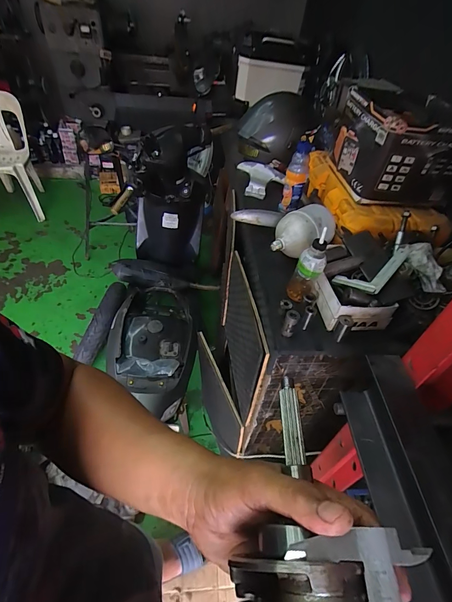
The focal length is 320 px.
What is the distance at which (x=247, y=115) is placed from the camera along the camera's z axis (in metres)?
1.149

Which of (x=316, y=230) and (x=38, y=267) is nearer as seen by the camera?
(x=316, y=230)

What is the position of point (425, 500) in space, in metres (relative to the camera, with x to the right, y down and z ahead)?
(0.220, 0.220, 0.349)

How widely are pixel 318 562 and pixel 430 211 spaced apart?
96.0 centimetres

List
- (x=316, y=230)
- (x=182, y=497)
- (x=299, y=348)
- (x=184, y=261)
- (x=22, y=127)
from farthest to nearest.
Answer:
(x=22, y=127) > (x=184, y=261) > (x=316, y=230) > (x=299, y=348) > (x=182, y=497)

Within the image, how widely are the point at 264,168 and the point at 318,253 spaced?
1.899 feet

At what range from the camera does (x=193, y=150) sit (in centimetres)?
142.9

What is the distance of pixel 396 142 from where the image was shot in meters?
0.742

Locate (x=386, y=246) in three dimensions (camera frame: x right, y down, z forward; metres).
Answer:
(0.409, -0.138, 0.808)

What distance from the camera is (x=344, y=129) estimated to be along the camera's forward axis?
0.931 meters

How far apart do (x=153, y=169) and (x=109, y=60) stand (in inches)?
62.72

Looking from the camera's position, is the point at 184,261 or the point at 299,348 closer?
the point at 299,348

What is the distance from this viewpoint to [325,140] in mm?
1226

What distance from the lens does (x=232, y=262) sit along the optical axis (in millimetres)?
973

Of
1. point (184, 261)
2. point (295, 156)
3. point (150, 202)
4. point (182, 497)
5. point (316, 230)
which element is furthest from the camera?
point (184, 261)

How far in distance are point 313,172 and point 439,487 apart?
37.59 inches

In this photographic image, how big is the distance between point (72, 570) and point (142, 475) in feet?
0.253

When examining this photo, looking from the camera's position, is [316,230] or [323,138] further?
[323,138]

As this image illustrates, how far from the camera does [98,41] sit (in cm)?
210.0

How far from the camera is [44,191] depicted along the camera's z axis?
95.74 inches

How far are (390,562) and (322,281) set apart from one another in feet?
1.911

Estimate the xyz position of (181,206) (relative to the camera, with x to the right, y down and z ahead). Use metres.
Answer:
(-0.220, -0.471, 1.576)

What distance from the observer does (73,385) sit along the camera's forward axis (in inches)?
13.11
